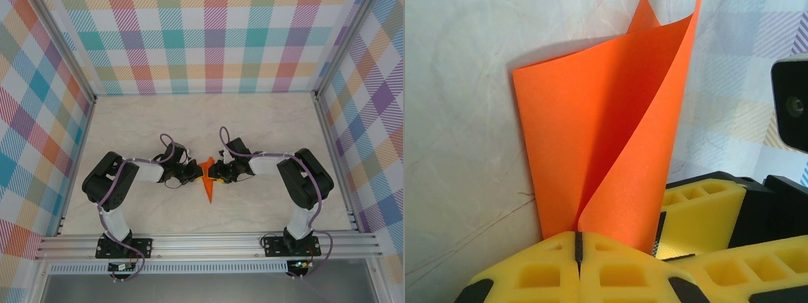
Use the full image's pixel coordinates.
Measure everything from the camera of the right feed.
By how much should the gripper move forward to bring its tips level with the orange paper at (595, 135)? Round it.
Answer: approximately 1 centimetre
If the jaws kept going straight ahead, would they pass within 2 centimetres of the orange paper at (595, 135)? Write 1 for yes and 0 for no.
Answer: 0
